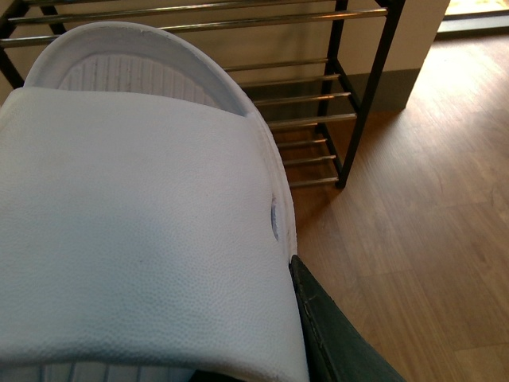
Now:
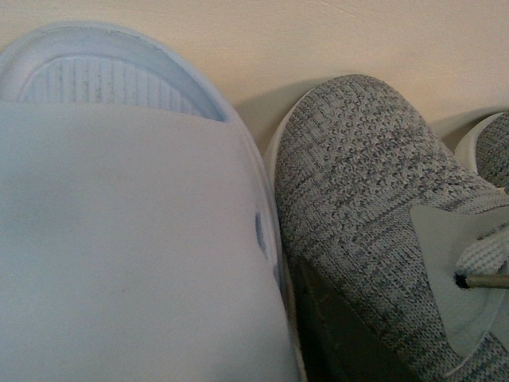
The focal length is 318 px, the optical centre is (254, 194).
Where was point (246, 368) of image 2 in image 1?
on the gripper
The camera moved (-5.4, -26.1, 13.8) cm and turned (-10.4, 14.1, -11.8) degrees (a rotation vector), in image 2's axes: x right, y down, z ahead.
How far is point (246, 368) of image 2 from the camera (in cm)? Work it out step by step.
Same point in image 1: it moves with the camera, so can't triangulate
Depth ≈ 6.0 cm
